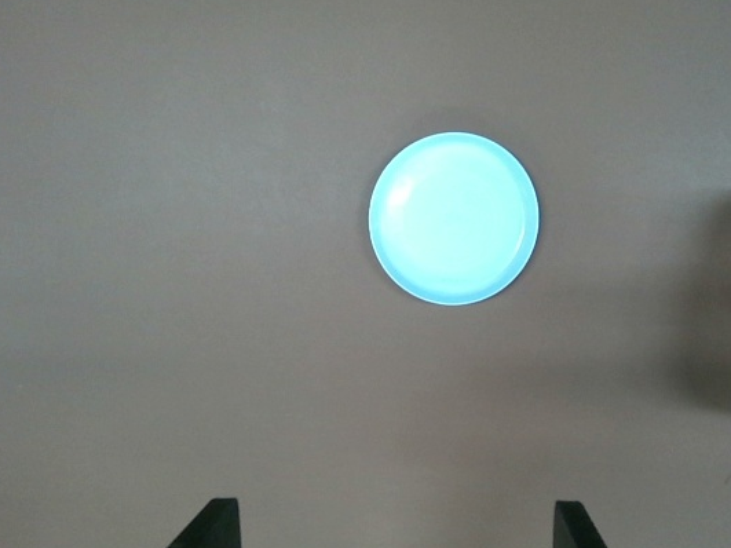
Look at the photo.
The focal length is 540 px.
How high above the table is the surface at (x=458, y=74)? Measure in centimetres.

0.0cm

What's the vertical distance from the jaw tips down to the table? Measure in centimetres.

46.5cm

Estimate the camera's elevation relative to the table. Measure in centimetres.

61.4cm

